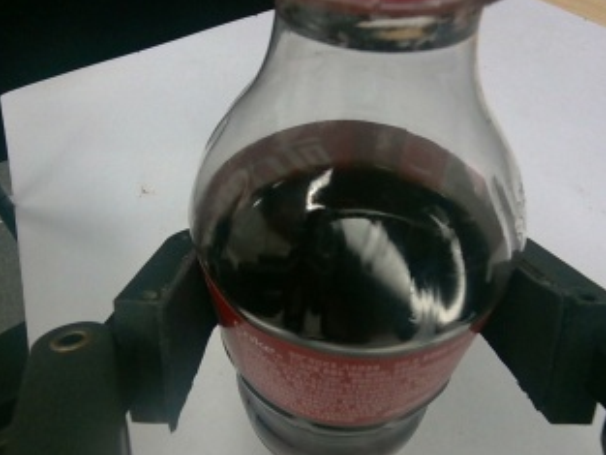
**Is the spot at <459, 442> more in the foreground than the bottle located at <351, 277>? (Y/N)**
N.

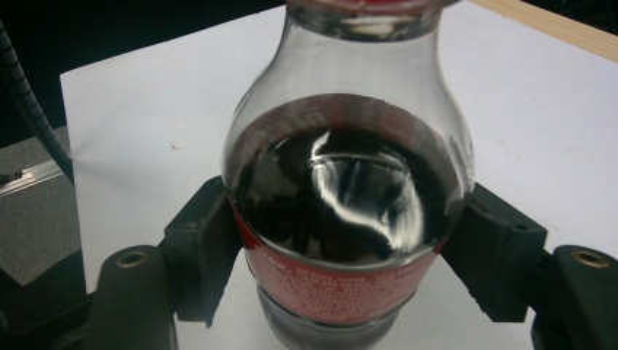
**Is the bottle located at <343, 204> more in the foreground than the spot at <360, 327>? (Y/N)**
Y.

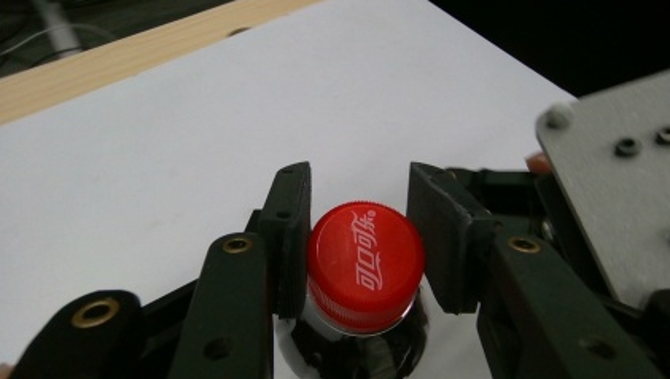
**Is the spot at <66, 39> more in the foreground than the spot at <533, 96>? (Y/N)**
N.

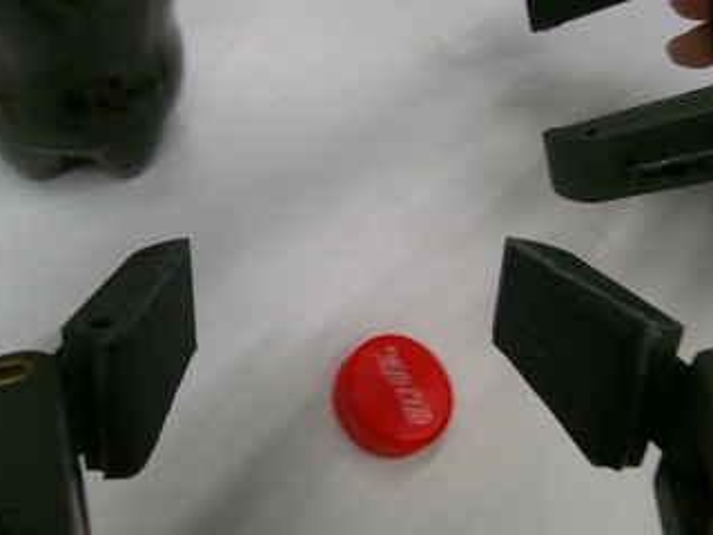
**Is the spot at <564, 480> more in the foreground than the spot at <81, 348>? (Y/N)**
N.

